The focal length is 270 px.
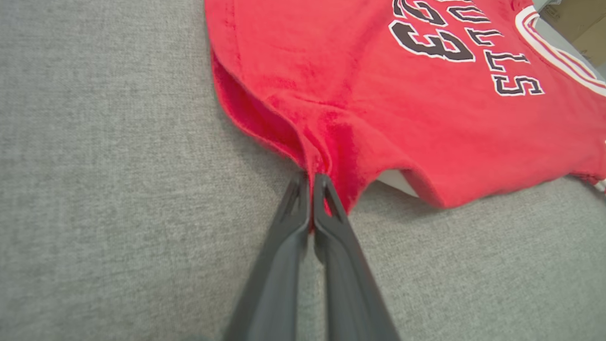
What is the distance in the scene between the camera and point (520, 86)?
0.216m

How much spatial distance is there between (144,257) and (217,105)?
0.067m

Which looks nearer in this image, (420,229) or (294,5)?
(420,229)

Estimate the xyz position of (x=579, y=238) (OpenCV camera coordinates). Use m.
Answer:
(0.177, 0.044, 0.165)

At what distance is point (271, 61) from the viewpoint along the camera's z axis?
0.470 ft

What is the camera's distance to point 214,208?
99mm

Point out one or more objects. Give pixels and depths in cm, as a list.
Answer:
- cardboard box (594,18): 77.1 cm

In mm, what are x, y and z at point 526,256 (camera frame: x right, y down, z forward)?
(120, 47, 142)

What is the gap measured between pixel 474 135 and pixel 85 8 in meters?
0.222

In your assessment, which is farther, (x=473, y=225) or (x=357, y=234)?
(x=473, y=225)

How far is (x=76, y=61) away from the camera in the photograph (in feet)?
0.348

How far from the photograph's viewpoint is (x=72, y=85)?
101 mm

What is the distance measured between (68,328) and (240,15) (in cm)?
15.9

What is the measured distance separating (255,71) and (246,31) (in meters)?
0.031

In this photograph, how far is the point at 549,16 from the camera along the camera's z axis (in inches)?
34.58

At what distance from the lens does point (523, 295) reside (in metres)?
0.132

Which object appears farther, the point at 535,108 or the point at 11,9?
the point at 535,108

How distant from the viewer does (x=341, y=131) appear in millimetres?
131
